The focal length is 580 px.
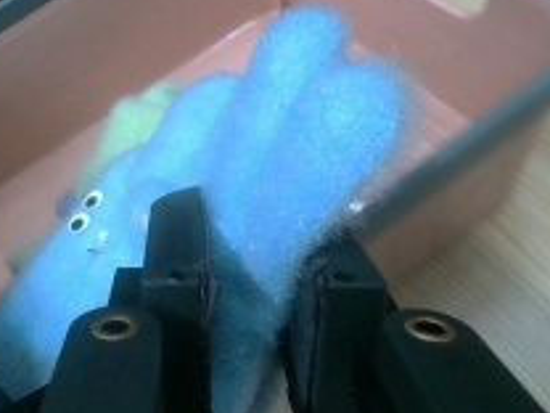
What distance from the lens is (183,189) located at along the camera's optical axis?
0.101 m

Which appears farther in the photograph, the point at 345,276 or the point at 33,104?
the point at 33,104

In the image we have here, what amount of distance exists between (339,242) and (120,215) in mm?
43

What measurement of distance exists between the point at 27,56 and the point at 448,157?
0.662 ft

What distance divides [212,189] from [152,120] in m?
0.150

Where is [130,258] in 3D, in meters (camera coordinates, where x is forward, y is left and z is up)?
(0.100, 0.026, -0.009)

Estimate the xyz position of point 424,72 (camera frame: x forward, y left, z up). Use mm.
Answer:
(284, -68, 63)

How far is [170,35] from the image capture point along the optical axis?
1.009 ft

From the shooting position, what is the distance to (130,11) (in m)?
0.283

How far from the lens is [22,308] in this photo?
0.097m

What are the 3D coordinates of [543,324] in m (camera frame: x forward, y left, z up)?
(0.229, -0.097, -0.043)

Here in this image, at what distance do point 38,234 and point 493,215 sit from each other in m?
0.212

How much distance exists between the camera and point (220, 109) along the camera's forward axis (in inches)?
4.33

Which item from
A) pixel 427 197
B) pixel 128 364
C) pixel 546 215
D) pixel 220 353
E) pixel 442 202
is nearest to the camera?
pixel 128 364

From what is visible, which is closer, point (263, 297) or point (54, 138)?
point (263, 297)

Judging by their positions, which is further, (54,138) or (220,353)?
(54,138)

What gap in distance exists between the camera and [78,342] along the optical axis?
0.062m

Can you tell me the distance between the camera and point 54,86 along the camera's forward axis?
28.3 centimetres

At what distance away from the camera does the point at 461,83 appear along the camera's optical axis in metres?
0.269

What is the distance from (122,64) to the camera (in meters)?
0.301

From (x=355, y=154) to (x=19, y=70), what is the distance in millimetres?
232

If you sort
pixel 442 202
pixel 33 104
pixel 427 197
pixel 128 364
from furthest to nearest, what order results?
pixel 33 104 → pixel 442 202 → pixel 427 197 → pixel 128 364
